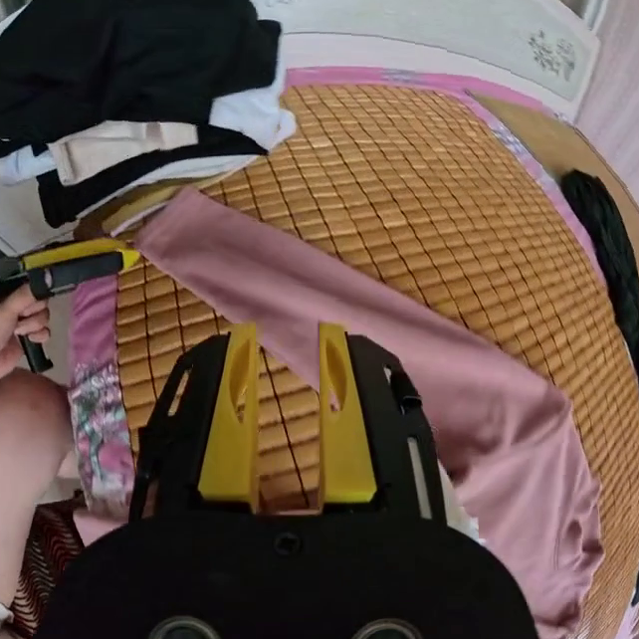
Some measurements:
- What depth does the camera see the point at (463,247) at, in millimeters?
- 352 mm or so.
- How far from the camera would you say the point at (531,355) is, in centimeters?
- Roughly 30.3 cm from the viewpoint.
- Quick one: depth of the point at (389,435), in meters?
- Estimated at 0.072 m.
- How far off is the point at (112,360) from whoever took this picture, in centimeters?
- Somewhere near 24.1 cm.
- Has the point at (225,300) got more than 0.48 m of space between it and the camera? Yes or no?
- No.
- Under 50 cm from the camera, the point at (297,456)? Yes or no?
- Yes.
